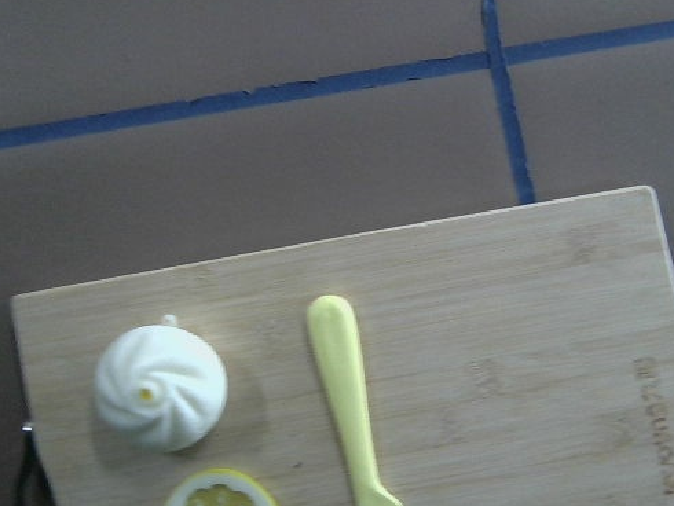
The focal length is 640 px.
What distance is there between pixel (527, 246) and pixel (328, 215)? Report lengths in meters. Digits only.

0.105

How far are pixel (475, 0) and pixel (252, 495) from each other? Report lengths in meters. Digits only.

0.285

What's the camera's distance to pixel (72, 241)? Report lengths in meters. Digits only.

0.342

Pixel (527, 246) closer than 0.6 m to the lens?

Yes.

If I'm looking through this camera, how far away is pixel (542, 57)? Report lengths in meters. Digits only.

0.349

Pixel (508, 219): less than 0.7 m from camera?

Yes.

Report the depth value at pixel (252, 495). Report lengths in meters. Digits only.

0.310

From the camera, how far is pixel (475, 0)? Report lengths in meters. Digits only.

0.352

